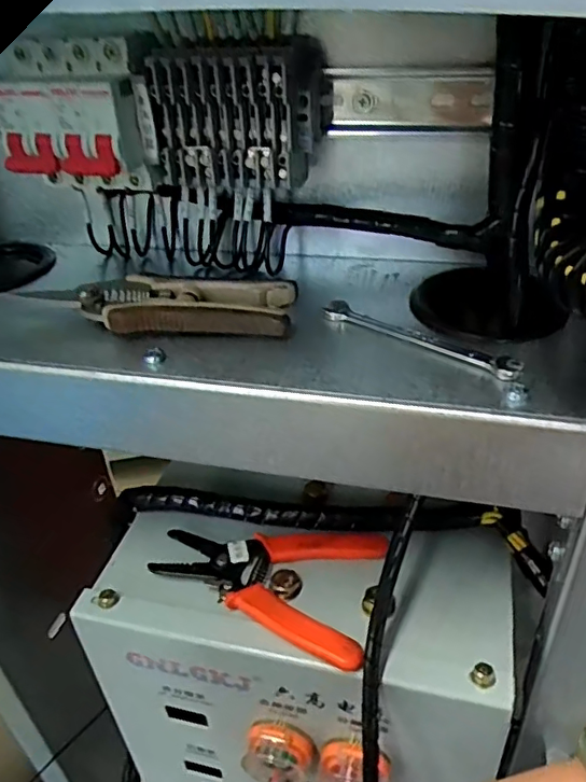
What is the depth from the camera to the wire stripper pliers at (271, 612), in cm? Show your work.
Opposite edges: (147, 566), (387, 539)
Real size parallel to the image plane ≈ 15.8 cm
Apparent size = √((387 - 147)² + (566 - 539)²) = 242 px
Focal length ≈ 620 px
Depth = focal length · real size / apparent size = 620 · 15.8 / 242 = 40.5 cm
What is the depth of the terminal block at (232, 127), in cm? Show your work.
Opposite edges: (136, 112), (333, 112)
Real size parallel to the image plane ≈ 11.0 cm
Apparent size = 333 - 136 = 197 px
Depth = focal length · real size / apparent size = 620 · 11.0 / 197 = 34.6 cm
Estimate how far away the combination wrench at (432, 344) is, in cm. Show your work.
Opposite edges: (326, 306), (521, 374)
Real size parallel to the image plane ≈ 10.4 cm
Apparent size = √((521 - 326)² + (374 - 306)²) = 207 px
Depth = focal length · real size / apparent size = 620 · 10.4 / 207 = 31.1 cm
